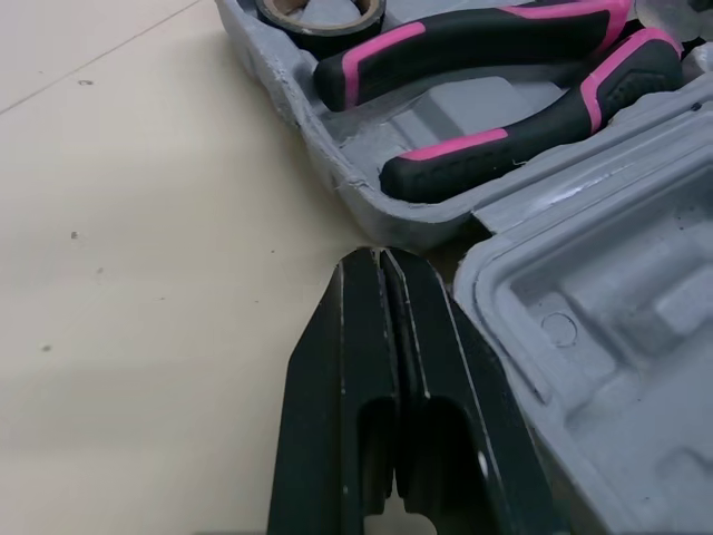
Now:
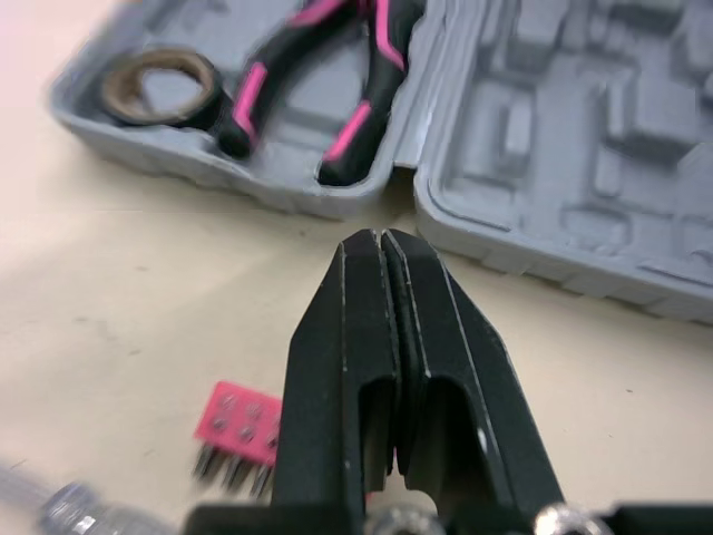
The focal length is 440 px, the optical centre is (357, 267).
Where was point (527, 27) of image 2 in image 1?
out of view
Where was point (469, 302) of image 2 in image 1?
on the gripper
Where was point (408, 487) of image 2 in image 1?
on the gripper
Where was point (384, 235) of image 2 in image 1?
on the gripper
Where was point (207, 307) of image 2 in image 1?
out of view
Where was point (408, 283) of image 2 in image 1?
on the gripper
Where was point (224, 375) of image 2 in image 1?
out of view
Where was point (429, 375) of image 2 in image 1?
on the gripper
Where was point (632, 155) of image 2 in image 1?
out of view
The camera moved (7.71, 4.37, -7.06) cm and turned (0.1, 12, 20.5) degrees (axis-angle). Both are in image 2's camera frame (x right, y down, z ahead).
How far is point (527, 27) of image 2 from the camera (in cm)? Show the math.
Same point in image 1: out of view, so can't triangulate
Depth by eye ≈ 19.8 cm
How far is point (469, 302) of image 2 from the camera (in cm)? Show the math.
Same point in image 1: it moves with the camera, so can't triangulate
Depth by eye ≈ 6.9 cm
